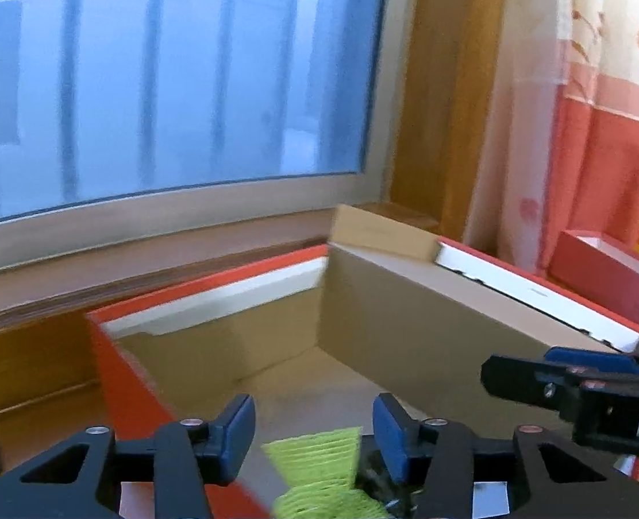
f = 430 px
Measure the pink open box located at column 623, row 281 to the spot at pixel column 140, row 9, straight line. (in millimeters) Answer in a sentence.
The 3D distance between the pink open box located at column 623, row 281 and the spot at pixel column 140, row 9 comes to 826 millimetres.
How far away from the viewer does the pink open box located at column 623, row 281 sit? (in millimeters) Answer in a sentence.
The pink open box located at column 623, row 281 sits 622 millimetres from the camera.
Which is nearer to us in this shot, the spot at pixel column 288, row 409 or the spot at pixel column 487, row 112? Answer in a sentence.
Between the spot at pixel column 487, row 112 and the spot at pixel column 288, row 409, the nearer to the camera turns out to be the spot at pixel column 288, row 409.
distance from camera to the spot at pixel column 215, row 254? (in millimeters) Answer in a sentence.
From the lens, the spot at pixel column 215, row 254 is about 442 millimetres away.
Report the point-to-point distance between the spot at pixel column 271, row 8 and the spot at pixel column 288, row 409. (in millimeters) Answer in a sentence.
In the real scene, the spot at pixel column 271, row 8 and the spot at pixel column 288, row 409 are separated by 481 millimetres, point to point.
